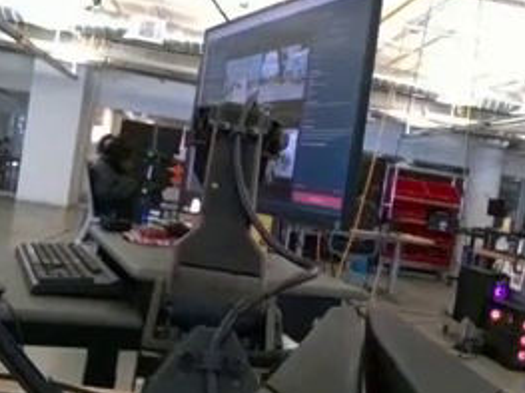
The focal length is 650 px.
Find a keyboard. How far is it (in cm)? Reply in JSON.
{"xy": [64, 272], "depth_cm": 118.1}
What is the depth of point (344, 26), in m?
1.079
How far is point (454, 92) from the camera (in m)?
5.604
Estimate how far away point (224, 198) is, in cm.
47.6
